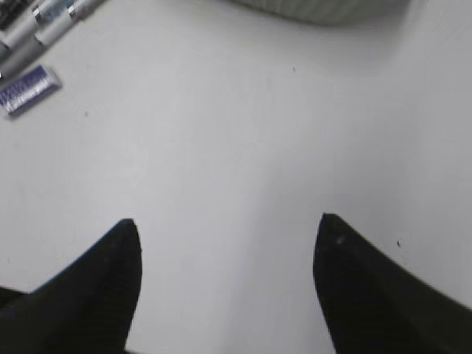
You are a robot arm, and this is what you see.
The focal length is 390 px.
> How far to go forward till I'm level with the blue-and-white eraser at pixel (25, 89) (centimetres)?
19.5 centimetres forward.
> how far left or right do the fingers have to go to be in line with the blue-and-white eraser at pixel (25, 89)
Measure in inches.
Best guess: 5.8 inches to the left.
